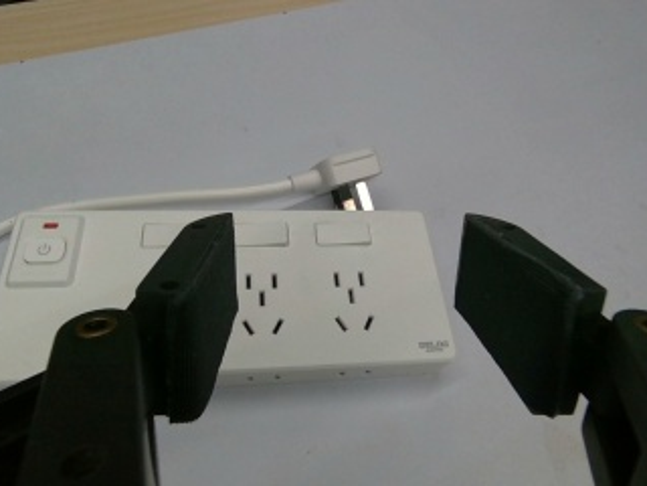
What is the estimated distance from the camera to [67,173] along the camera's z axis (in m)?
0.258

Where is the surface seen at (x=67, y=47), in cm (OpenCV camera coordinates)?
(-18.2, -13.9, 30.8)

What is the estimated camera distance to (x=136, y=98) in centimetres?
29.3

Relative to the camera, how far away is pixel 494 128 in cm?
32.4

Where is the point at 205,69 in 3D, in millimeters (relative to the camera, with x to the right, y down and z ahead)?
(-85, -125, 314)

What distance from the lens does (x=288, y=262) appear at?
22.2cm

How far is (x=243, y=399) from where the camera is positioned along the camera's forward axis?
21.0 cm

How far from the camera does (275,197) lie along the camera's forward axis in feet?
0.875

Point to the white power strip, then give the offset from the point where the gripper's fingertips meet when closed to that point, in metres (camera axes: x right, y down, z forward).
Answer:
(304, 298), offset (-0.018, 0.025, 0.102)

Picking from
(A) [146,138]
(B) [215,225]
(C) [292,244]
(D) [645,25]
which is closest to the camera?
(B) [215,225]

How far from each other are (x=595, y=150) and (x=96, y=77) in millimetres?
363

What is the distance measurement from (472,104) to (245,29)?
184 millimetres

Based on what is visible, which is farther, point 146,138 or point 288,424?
point 146,138

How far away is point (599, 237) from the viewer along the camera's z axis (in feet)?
0.946

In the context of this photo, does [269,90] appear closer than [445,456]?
No

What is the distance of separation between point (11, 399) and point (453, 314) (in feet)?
0.718

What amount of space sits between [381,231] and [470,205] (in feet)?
0.269

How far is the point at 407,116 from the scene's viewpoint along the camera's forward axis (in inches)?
12.52
